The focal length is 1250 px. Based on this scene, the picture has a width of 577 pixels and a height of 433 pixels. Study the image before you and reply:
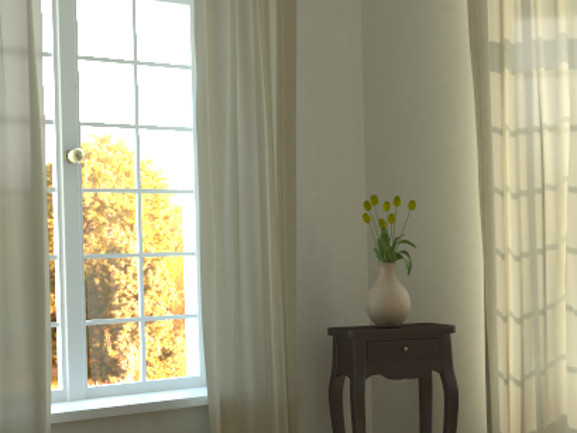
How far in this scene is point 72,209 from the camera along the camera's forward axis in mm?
5477

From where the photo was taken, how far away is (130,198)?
5.69 meters

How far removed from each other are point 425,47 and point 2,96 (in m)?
2.23

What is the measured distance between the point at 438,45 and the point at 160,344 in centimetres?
197

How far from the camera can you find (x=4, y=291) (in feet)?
15.5

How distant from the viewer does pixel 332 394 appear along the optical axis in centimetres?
579

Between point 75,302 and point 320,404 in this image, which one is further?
point 320,404

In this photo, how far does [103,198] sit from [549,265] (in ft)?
6.85

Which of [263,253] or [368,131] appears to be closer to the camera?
[263,253]

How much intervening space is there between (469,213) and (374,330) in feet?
2.87

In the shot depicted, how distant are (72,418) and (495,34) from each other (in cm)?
262

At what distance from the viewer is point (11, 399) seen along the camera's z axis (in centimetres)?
470

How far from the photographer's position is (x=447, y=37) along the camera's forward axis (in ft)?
20.0

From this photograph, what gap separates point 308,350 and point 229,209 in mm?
854

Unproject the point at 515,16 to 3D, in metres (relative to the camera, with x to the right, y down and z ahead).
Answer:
(1.07, -0.94, 5.86)

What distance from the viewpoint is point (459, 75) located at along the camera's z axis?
6.08m

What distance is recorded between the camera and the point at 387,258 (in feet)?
18.8

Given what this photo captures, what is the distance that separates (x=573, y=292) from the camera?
229 inches

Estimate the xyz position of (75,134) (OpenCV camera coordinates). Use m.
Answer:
(-0.92, -0.35, 5.50)

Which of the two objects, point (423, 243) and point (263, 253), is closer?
point (263, 253)

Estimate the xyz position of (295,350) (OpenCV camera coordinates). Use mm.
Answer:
(33, 598, 5577)
